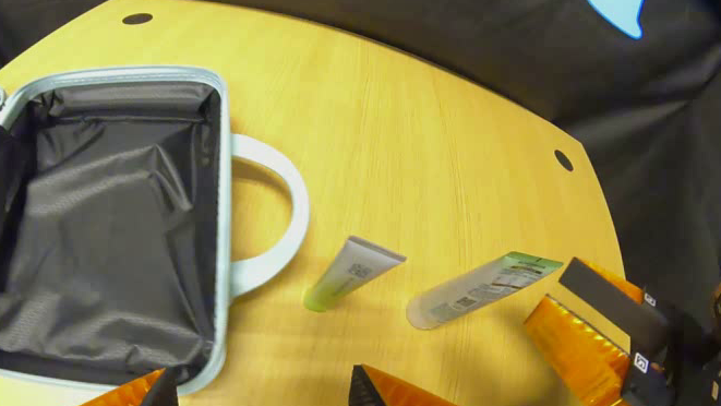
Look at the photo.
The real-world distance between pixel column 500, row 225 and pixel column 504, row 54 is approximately 16.6in.
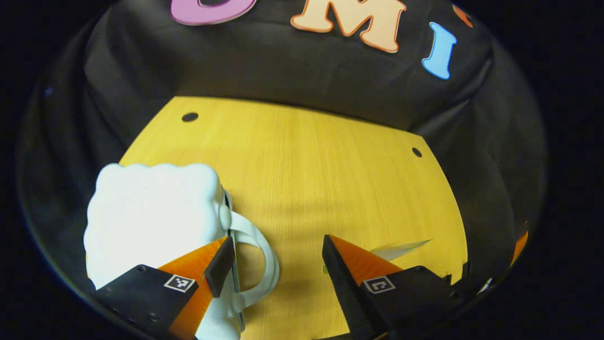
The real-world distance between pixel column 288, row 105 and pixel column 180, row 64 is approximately 17.8in.
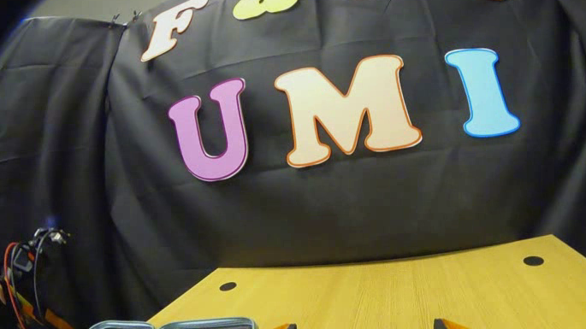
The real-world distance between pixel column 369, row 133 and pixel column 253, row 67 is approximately 16.8in.
